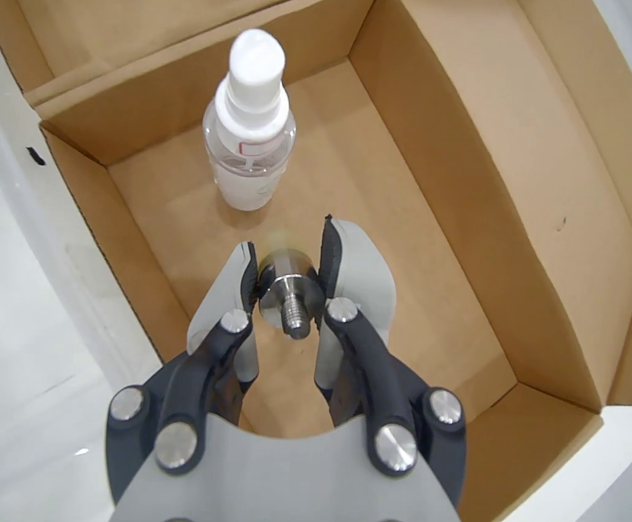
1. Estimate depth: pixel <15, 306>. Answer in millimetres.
That's 176mm.
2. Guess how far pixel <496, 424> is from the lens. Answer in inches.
That's 9.2in.
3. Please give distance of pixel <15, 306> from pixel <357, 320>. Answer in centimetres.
roughly 22.8cm
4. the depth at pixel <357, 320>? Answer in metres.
About 0.090m.
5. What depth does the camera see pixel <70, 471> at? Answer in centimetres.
About 18.5cm.
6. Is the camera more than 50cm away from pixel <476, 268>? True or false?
False.
